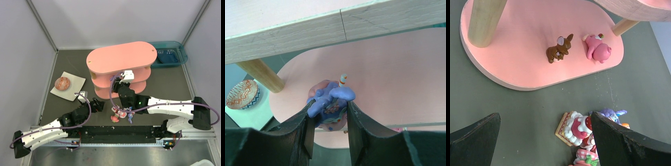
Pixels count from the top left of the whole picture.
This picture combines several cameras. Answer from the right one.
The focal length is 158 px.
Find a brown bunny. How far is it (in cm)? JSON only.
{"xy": [560, 48], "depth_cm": 24.6}
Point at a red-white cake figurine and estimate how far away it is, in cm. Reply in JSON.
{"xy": [576, 128], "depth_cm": 23.9}
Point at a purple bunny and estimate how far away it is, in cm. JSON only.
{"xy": [612, 114], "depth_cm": 29.7}
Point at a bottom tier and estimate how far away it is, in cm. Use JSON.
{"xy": [521, 52], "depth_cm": 24.4}
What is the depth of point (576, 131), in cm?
23.9
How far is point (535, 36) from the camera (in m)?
0.267
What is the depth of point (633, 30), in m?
0.548
